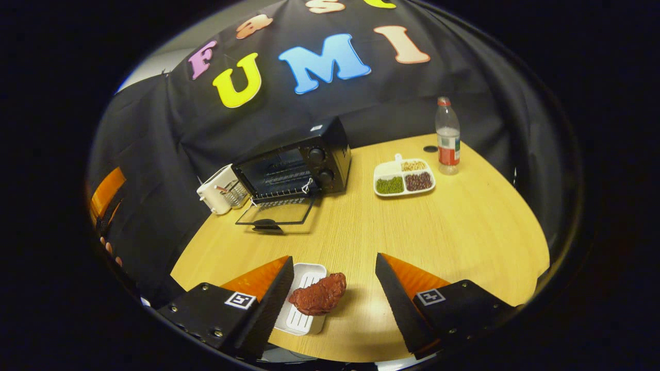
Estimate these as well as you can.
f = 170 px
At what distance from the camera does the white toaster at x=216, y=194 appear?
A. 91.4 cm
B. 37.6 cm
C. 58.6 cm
C
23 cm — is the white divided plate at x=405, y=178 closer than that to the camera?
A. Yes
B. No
B
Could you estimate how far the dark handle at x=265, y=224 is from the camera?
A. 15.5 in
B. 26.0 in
A
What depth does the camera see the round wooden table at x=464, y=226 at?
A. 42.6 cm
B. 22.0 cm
B
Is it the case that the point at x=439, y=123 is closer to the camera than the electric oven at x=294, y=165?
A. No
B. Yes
B
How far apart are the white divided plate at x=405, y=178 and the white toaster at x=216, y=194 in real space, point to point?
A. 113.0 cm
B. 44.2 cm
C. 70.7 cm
C
